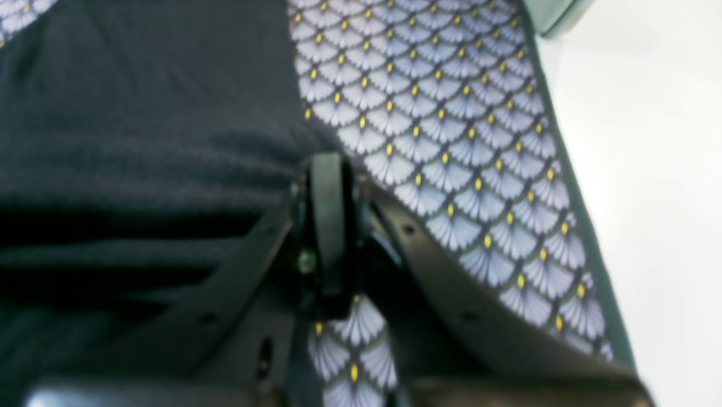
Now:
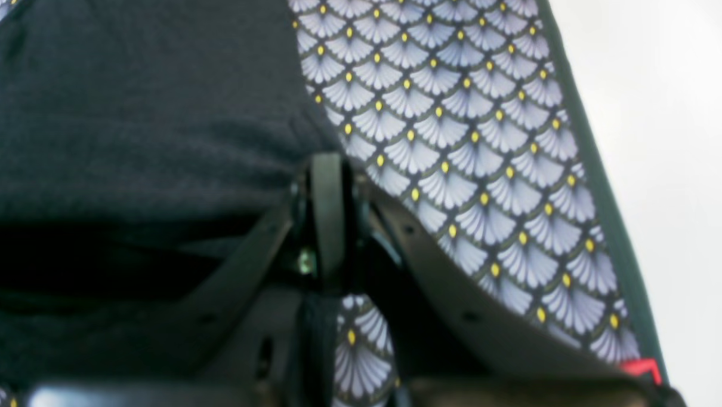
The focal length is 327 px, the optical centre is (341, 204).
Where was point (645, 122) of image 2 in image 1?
[693, 359]
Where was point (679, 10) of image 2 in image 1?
[716, 196]
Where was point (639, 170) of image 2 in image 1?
out of view
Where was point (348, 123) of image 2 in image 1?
[356, 368]
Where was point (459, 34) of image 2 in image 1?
[484, 237]
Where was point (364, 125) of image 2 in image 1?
[374, 371]
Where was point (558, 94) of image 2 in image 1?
[597, 322]
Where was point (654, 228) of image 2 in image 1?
out of view
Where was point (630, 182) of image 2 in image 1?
out of view
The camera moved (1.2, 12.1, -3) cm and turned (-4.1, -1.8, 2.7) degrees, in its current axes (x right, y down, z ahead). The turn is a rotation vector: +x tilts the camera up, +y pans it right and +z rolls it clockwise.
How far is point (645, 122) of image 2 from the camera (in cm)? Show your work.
Match in image 1: (693, 359)
Lens distortion: too large to triangulate
Estimated depth ≈ 21.4 cm
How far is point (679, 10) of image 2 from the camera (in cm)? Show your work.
Match in image 1: (716, 196)
Lens distortion: too large to triangulate
Estimated depth ≈ 25.9 cm
